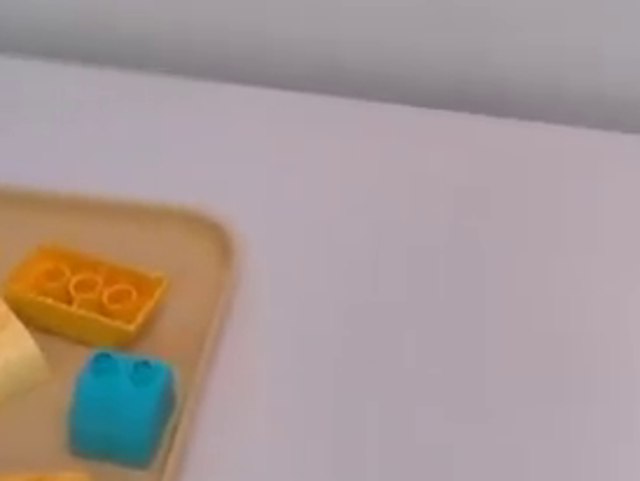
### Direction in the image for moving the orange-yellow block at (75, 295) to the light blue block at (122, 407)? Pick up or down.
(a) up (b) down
(b)

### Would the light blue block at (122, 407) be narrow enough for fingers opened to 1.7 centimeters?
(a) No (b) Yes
(a)

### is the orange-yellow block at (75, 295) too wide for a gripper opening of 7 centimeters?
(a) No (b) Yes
(a)

